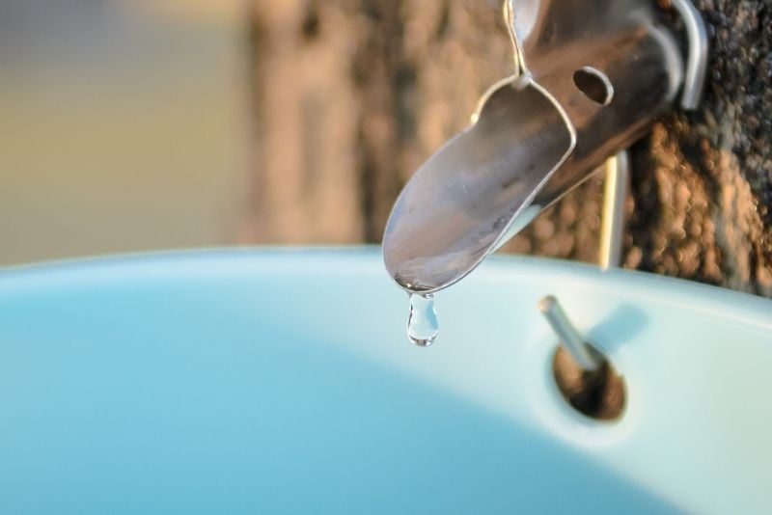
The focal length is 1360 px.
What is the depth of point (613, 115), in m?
0.238
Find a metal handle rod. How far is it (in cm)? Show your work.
Pixel: (614, 209)
Endpoints: (609, 267), (620, 151)
Apparent size = √((620 - 609)² + (267 - 151)²) = 117 px
Actual size ≈ 2.3 cm
Distance from the camera = focal length × actual size / apparent size = 1360 × 2.3 / 117 = 26.7 cm
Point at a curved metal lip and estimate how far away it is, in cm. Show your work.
Pixel: (526, 203)
Endpoints: (418, 291), (549, 93)
Apparent size = √((549 - 418)² + (291 - 93)²) = 237 px
Actual size ≈ 4.1 cm
Distance from the camera = focal length × actual size / apparent size = 1360 × 4.1 / 237 = 23.5 cm
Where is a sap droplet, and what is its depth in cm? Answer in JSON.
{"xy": [423, 320], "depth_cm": 22.9}
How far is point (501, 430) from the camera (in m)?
0.260
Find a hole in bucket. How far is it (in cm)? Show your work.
Pixel: (590, 387)
Endpoints: (553, 359), (622, 412)
Apparent size = √((622 - 553)² + (412 - 359)²) = 87 px
Actual size ≈ 1.6 cm
Distance from the camera = focal length × actual size / apparent size = 1360 × 1.6 / 87 = 25.0 cm
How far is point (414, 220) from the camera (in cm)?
23.0
